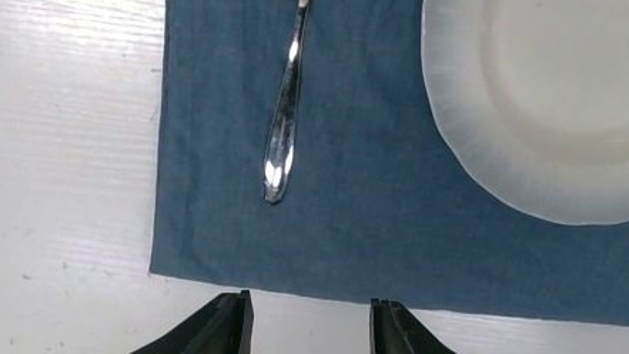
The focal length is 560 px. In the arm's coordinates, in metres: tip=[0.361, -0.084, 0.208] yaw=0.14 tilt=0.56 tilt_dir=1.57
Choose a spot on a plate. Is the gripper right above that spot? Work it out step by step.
Plate: pixel (604, 47)
Where the gripper would land: (294, 169)
Error right in the picture ≈ 0.171 m
Error up in the picture ≈ 0.069 m
Picture right, in the arm's axes = (cos(yaw), sin(yaw)) = (cos(0.14), sin(0.14)) = (0.990, 0.140)
Picture up, in the arm's axes = (-sin(yaw), cos(yaw)) = (-0.140, 0.990)
Move = error right · picture right + error up · picture up = 0.171 · (0.990, 0.140) + 0.069 · (-0.140, 0.990) = (0.160, 0.092) m
Goal = tip + move = (0.361, -0.084) + (0.160, 0.092) = (0.521, 0.008) m
Distance to move = √(0.160² + 0.092²) = 0.185 m
Lined up (within 0.02 m)? 0.185 ≥ 0.02, so no
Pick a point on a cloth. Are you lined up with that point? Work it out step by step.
Cloth: pixel (381, 219)
Where the gripper would land: (294, 169)
Error right in the picture ≈ 0.051 m
Error up in the picture ≈ -0.031 m
Picture right, in the arm's axes = (cos(yaw), sin(yaw)) = (cos(0.14), sin(0.14)) = (0.990, 0.140)
Picture up, in the arm's axes = (-sin(yaw), cos(yaw)) = (-0.140, 0.990)
Move = error right · picture right + error up · picture up = 0.051 · (0.990, 0.140) + (-0.031) · (-0.140, 0.990) = (0.055, -0.024) m
Goal = tip + move = (0.361, -0.084) + (0.055, -0.024) = (0.416, -0.108) m
Distance to move = √(0.055² + (-0.024)²) = 0.060 m
Lined up (within 0.02 m)? 0.060 ≥ 0.02, so no
